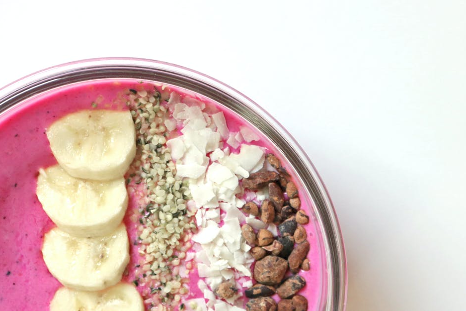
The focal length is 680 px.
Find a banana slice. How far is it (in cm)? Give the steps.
Pixel: (81, 202)
Endpoints: (36, 188), (123, 215)
Span in the image = √((123 - 36)² + (215 - 188)²) = 91 px
Actual span ≈ 3.1 cm
Distance from the camera = focal length × actual span / span in the image = 680 × 3.1 / 91 = 23.2 cm
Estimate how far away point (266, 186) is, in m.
0.232
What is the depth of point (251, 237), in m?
0.230
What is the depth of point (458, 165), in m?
0.259
